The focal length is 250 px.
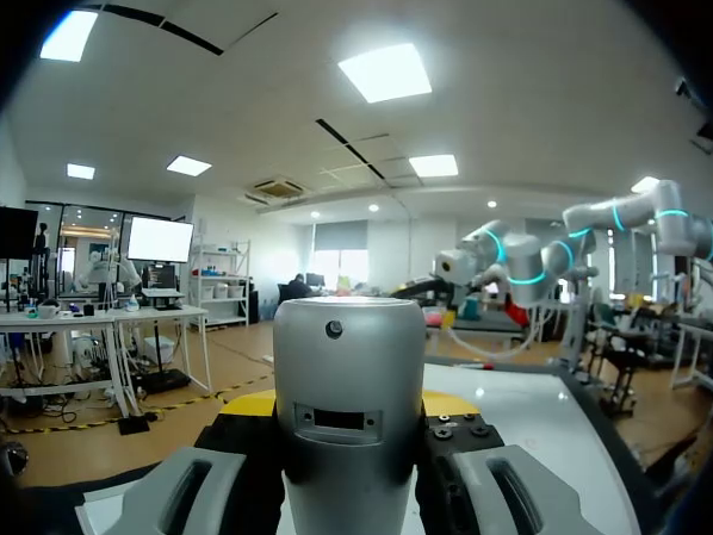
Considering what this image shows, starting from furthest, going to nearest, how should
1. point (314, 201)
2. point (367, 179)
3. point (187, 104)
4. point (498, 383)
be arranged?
point (314, 201), point (367, 179), point (187, 104), point (498, 383)

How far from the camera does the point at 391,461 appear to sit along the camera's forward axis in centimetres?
6.7

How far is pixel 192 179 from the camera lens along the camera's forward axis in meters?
3.41

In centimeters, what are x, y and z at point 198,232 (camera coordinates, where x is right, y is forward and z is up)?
(-304.2, 417.4, 71.5)

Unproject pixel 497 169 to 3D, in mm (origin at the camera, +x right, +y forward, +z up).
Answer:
(1976, 2966, 1405)

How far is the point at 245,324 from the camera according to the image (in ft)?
15.54

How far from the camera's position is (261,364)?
2657 mm

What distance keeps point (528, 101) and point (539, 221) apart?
3.44 m

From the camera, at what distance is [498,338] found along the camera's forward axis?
1.37m

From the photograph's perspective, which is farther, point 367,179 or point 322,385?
point 367,179

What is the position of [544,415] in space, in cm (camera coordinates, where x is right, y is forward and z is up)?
(39.2, 34.5, -29.6)

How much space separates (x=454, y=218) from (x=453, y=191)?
3.937ft

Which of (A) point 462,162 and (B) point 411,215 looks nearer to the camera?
(A) point 462,162

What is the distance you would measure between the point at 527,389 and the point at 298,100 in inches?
101.42

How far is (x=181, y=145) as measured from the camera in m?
2.38

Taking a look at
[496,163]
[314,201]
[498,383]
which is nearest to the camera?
[498,383]

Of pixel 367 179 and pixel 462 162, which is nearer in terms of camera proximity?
pixel 462 162

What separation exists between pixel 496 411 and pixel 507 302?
3913 millimetres

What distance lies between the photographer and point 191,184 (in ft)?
11.76

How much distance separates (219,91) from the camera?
1619 millimetres

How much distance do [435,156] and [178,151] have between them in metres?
3.39

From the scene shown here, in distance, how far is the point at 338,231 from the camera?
5.73 meters

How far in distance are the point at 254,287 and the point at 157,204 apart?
9.849 ft
